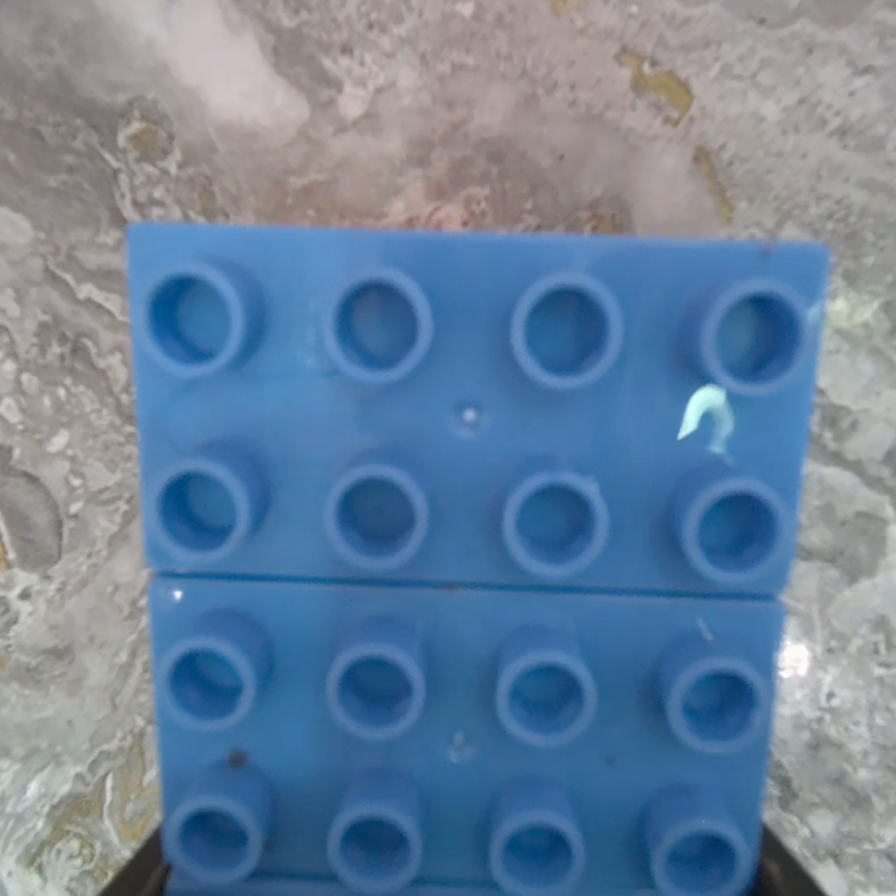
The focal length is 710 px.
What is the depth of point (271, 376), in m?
0.06
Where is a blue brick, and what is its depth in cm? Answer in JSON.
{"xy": [461, 711], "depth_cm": 6.8}
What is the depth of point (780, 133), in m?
0.10
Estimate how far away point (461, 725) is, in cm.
6.8
